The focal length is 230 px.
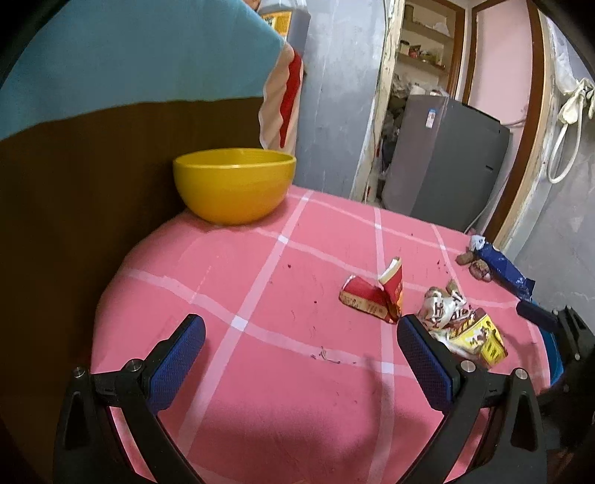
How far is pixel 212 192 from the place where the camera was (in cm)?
18.6

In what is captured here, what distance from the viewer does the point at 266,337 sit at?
5.49 inches

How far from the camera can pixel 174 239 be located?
0.615ft

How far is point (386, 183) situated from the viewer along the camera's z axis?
4.721 feet

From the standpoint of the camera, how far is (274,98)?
0.343m

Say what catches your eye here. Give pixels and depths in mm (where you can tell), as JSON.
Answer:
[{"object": "pink wall", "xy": [498, 63]}, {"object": "pink checked tablecloth", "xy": [298, 372], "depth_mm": 124}]

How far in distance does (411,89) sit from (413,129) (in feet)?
2.085

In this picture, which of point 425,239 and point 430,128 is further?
point 430,128

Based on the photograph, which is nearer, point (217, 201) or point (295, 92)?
point (217, 201)

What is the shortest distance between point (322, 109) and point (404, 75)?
1500 mm

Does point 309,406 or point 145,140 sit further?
point 145,140

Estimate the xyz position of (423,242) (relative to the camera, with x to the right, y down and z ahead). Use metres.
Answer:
(0.174, -0.012, 0.285)

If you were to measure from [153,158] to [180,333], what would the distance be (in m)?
0.152

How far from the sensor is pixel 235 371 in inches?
4.58

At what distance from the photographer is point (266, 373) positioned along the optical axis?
120 millimetres

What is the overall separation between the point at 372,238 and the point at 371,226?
0.027m

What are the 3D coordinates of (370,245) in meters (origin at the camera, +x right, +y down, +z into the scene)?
(0.083, -0.007, 0.256)

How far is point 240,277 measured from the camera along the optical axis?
0.561 ft
